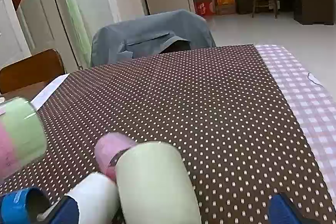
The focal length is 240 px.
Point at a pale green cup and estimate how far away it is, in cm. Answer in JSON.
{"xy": [161, 199], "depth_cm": 20.1}
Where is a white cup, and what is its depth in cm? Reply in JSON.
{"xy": [92, 211], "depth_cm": 22.3}
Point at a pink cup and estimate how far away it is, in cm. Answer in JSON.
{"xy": [110, 149], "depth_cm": 28.1}
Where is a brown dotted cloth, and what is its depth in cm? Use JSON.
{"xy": [192, 107], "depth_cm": 42.7}
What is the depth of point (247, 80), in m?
0.46
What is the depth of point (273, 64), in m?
0.50
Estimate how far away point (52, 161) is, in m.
0.38
